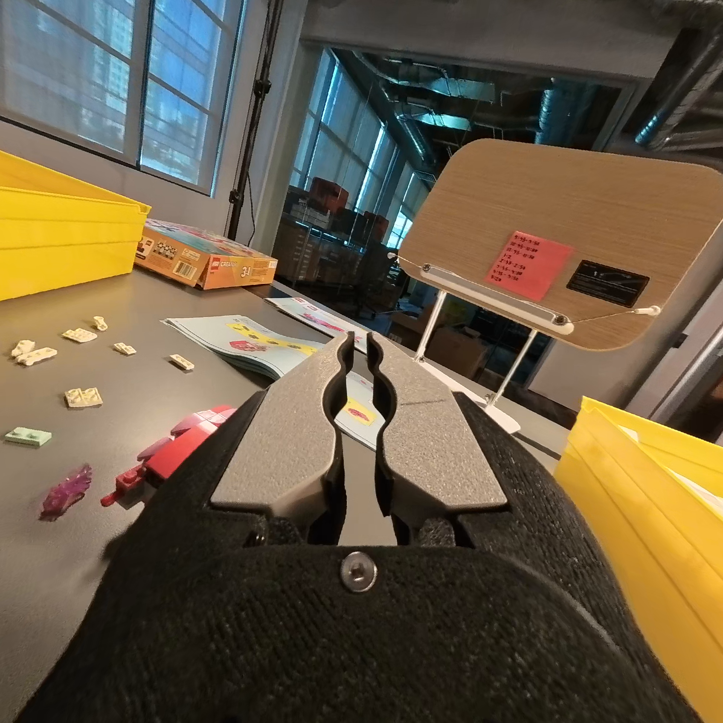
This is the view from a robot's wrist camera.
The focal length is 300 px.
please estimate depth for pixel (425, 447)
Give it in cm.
approx. 7.7 centimetres
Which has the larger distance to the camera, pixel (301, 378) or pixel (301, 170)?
pixel (301, 170)
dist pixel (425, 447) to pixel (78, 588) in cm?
approx. 15.4 centimetres
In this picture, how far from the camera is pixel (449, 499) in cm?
approx. 6.5 centimetres
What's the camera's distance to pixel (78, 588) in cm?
approx. 12.2 centimetres
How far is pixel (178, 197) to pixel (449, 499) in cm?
approx. 374.1 centimetres
